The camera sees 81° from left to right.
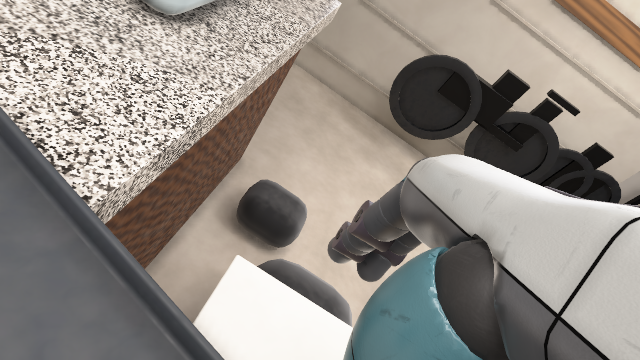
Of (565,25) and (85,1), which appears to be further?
(565,25)

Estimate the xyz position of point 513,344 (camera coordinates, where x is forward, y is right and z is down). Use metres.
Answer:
(0.076, 0.039, 0.033)

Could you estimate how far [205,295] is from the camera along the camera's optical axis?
140.2 centimetres

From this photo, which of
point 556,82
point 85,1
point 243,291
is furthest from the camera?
point 556,82

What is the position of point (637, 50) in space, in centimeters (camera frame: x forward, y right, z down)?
(216.8, 183.4, -74.8)

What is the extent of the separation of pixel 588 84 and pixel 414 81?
3.682 ft

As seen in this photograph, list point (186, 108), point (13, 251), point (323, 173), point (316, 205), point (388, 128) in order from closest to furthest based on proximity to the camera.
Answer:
point (13, 251), point (186, 108), point (316, 205), point (323, 173), point (388, 128)

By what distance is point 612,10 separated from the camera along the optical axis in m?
2.098

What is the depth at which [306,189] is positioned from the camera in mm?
2044

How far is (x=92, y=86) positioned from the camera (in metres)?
0.583

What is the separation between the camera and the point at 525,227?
85mm

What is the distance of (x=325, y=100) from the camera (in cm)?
274.5

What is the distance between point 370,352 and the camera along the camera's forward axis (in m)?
0.100

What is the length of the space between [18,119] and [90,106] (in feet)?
0.300

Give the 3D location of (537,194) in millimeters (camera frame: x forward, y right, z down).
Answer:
(92, 53, 4)

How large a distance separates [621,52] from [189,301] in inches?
104.96

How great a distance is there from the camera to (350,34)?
8.583ft

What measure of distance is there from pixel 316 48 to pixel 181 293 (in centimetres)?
200.5

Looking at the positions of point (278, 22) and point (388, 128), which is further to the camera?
point (388, 128)

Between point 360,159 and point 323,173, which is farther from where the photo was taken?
point 360,159

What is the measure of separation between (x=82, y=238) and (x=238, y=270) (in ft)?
0.609

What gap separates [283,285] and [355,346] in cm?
43.3

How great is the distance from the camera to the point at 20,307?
1.166ft
